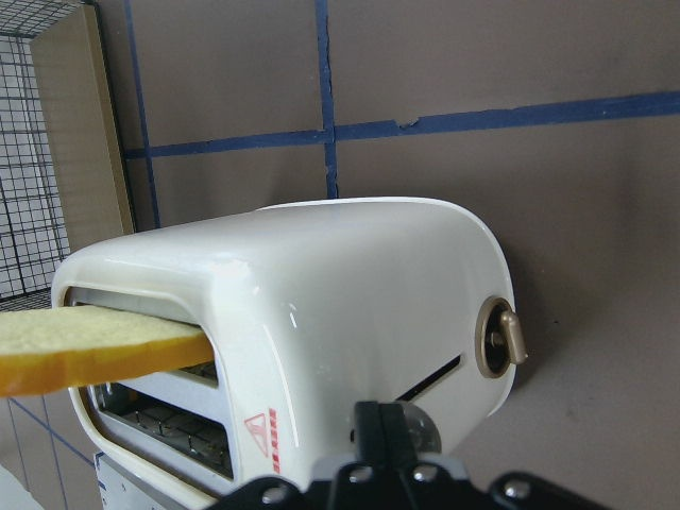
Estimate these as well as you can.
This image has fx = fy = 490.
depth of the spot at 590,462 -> About 10.5 in from the camera.
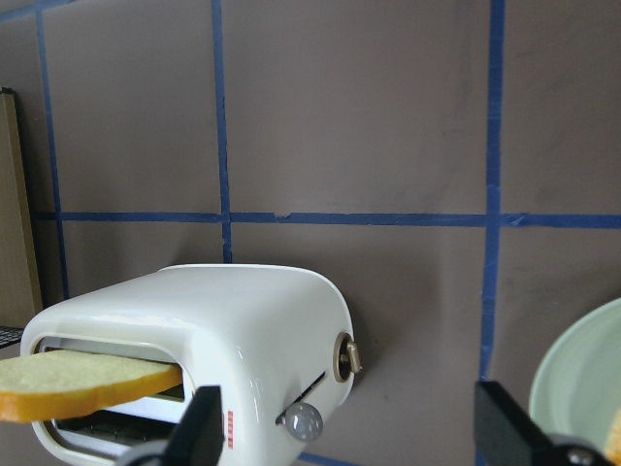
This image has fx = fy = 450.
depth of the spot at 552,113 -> About 12.5 in from the camera.
